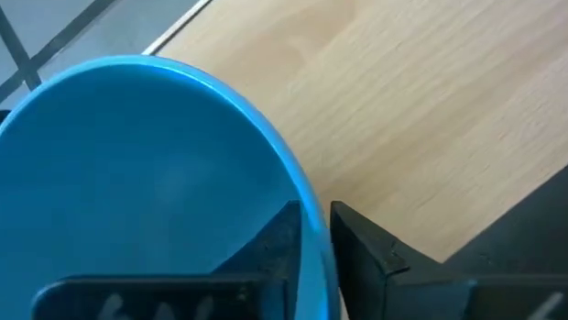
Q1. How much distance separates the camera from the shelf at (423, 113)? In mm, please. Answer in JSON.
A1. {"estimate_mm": 152}

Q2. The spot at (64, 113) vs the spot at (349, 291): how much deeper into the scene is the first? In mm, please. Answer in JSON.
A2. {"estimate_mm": 40}

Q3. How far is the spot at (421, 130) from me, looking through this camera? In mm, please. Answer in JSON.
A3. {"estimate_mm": 152}

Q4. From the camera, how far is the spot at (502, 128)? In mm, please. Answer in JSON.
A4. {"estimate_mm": 144}

